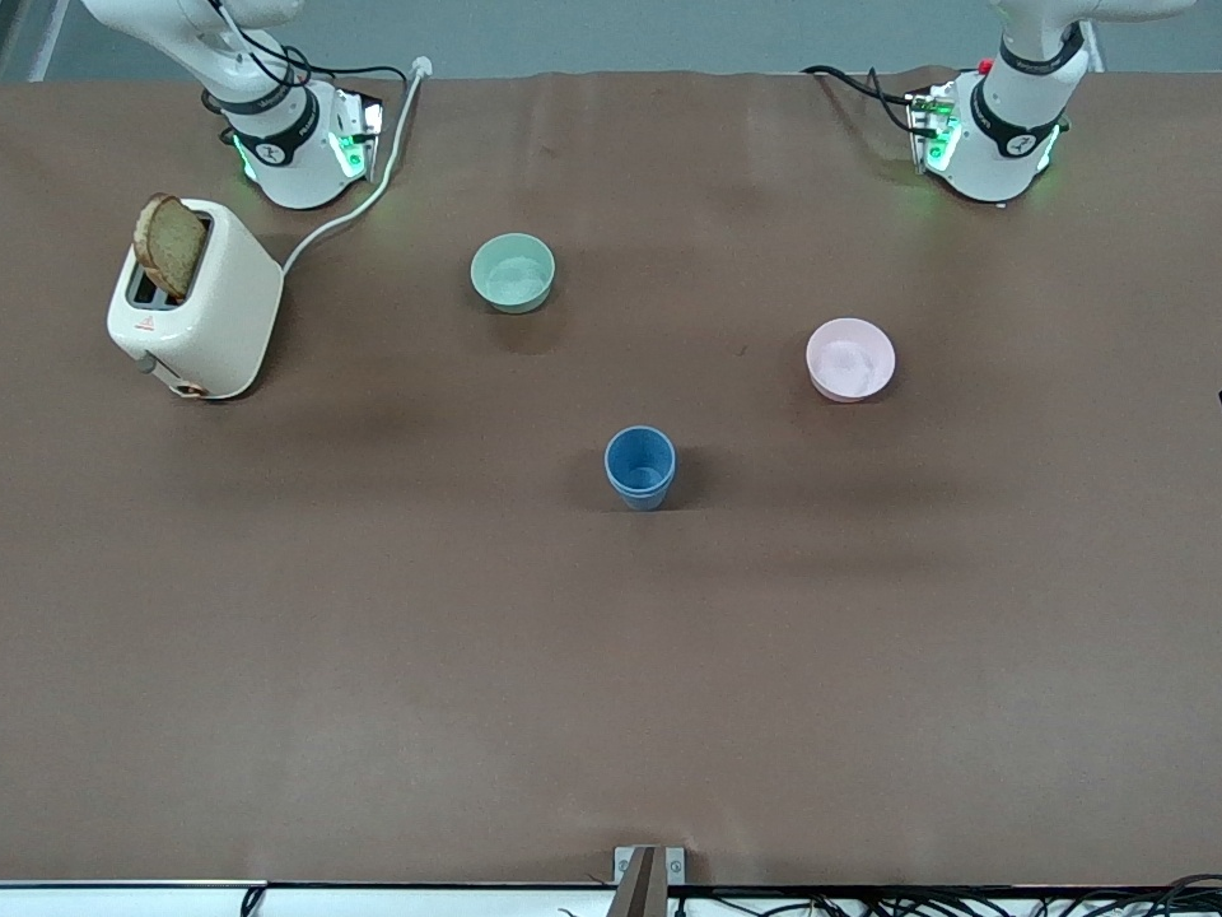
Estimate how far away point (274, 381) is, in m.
1.202
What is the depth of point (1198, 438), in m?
1.138
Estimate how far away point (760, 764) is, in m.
1.003
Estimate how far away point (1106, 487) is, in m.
1.118
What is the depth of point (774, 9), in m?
2.500
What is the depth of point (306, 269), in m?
1.264
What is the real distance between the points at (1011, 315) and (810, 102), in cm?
47.3
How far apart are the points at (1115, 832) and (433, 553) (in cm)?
88.8
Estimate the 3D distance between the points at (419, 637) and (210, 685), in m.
0.263
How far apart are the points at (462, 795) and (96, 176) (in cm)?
111.6
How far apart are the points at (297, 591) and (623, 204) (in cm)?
72.6
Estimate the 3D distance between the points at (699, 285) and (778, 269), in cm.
12.2
